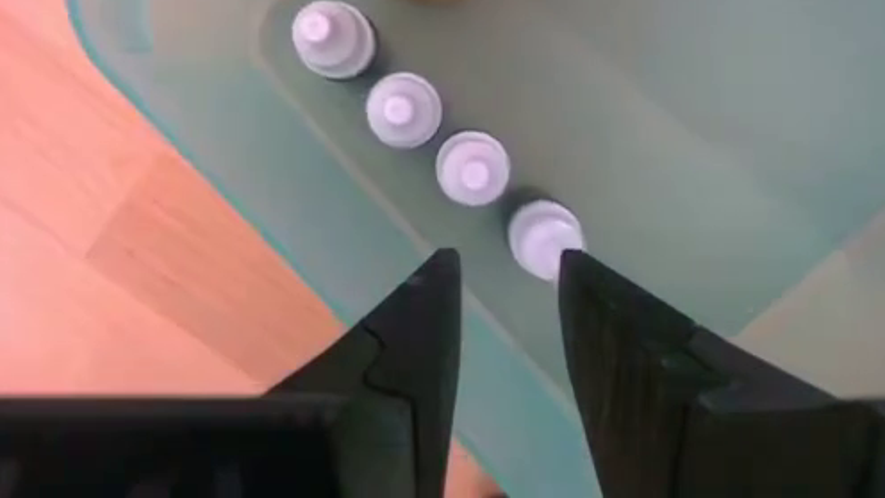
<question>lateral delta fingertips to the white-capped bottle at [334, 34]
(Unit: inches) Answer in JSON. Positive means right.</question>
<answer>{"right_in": -1.7}</answer>
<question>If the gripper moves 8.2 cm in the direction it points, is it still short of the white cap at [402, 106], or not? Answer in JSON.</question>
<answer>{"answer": false}</answer>
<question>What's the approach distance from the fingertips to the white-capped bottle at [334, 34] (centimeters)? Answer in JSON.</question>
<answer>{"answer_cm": 4.6}</answer>
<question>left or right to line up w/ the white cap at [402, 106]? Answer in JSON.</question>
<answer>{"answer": "left"}</answer>
